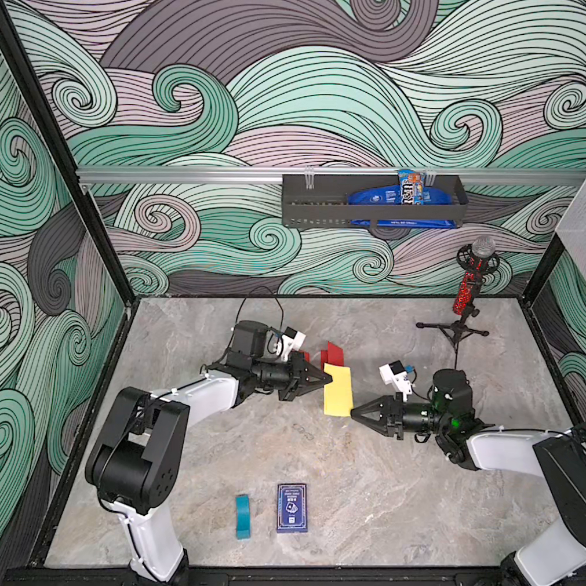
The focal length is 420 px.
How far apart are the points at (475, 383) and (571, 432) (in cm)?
52.3
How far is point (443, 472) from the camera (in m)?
0.901
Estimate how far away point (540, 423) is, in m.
0.976
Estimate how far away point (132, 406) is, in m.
0.518
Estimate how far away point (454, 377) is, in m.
0.742
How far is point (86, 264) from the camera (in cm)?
106.3
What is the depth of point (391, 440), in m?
0.950
